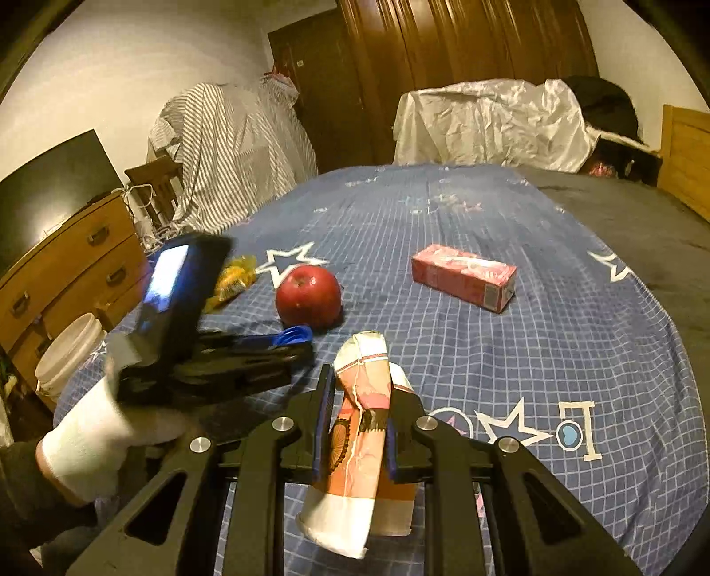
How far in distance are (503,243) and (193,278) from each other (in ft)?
1.41

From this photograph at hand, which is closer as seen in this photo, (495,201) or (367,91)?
(495,201)

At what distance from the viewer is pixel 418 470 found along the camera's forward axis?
0.06 m

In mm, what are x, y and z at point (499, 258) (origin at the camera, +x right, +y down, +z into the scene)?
(212, -66, 355)

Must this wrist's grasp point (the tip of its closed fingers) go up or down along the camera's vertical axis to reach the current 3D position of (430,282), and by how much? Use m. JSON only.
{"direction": "up", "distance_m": 0.061}

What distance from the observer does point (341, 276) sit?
1.255 feet

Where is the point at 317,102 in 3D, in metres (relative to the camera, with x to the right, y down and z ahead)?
(-0.346, -1.906, 2.062)

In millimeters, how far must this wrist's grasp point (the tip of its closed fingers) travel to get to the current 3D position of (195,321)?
104

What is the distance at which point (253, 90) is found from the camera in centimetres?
149.8

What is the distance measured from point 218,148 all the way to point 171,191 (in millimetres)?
375

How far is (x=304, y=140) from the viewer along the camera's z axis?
2063mm

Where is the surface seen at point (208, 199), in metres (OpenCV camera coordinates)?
(-0.762, -0.545, 1.209)

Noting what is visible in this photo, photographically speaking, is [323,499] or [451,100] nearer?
[323,499]

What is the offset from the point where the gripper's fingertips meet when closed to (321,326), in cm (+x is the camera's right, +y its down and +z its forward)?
(-3.6, -1.1, 16.5)

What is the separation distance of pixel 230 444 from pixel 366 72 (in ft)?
7.19

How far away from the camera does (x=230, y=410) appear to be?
0.22 metres

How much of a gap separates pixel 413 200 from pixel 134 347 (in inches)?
25.15

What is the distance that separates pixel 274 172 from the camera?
156.4 cm

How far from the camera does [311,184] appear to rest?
3.222 feet

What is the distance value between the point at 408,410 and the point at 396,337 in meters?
0.18

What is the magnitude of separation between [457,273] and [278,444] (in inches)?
10.54

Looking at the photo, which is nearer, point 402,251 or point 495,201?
point 402,251

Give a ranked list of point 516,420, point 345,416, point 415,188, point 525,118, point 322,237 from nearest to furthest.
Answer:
point 345,416, point 516,420, point 322,237, point 415,188, point 525,118

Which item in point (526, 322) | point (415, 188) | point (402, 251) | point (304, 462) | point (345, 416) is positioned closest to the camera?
point (304, 462)

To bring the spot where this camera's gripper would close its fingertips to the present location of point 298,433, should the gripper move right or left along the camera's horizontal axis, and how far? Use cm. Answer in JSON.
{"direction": "left", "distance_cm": 1.8}

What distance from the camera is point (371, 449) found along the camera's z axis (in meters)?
0.08

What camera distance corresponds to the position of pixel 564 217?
0.45 m
